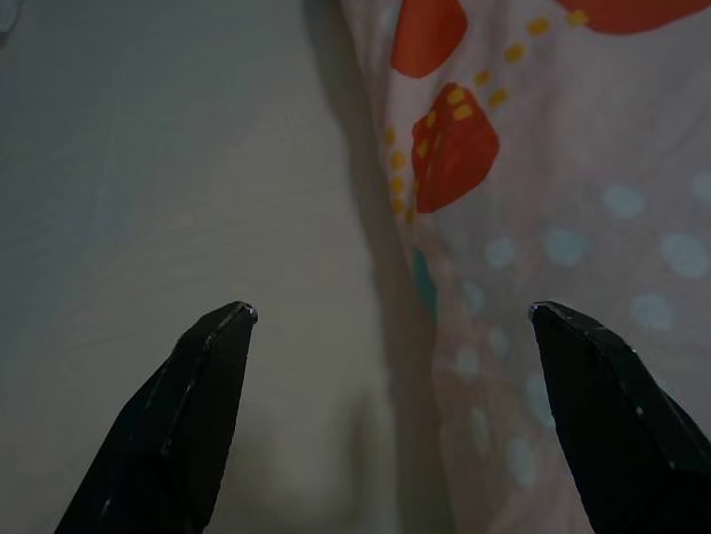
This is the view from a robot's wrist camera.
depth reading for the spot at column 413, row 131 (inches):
10
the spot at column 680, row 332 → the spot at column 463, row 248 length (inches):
3
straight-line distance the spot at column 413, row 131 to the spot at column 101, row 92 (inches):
15
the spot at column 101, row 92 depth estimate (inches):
18
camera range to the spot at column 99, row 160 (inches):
16
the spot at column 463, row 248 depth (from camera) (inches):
8
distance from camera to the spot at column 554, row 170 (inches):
7
